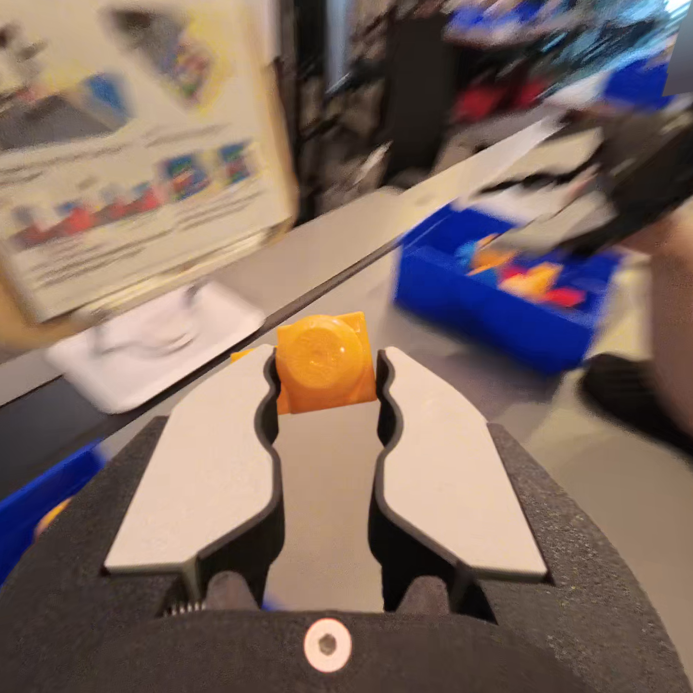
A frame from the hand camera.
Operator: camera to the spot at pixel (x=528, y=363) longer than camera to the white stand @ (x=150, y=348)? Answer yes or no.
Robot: yes
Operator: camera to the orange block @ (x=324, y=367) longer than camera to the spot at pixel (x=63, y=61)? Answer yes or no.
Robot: no
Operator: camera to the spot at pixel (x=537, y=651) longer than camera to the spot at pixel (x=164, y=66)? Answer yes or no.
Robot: no
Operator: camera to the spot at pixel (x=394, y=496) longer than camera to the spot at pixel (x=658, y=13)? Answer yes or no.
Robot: no
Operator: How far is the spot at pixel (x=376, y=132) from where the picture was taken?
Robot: 3370 millimetres
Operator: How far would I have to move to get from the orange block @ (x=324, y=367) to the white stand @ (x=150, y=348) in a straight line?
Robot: 440 millimetres
